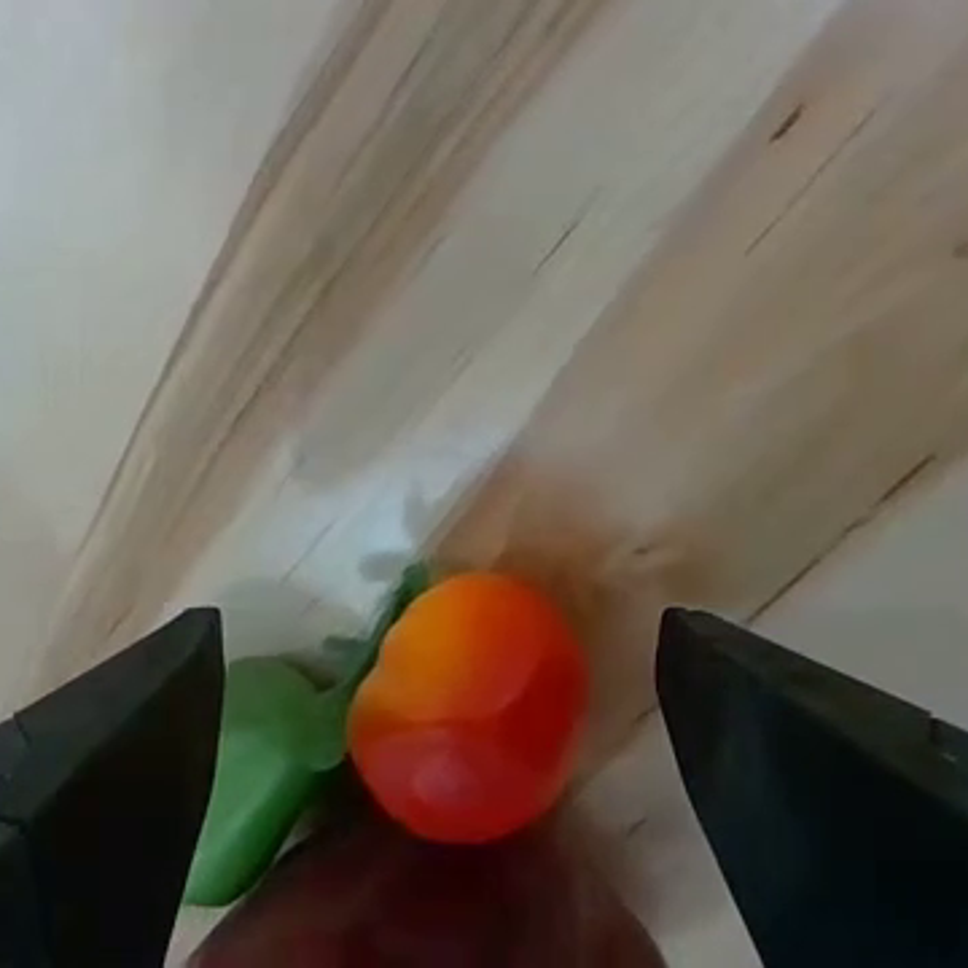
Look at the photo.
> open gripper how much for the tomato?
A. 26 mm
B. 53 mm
A
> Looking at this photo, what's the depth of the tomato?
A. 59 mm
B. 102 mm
B
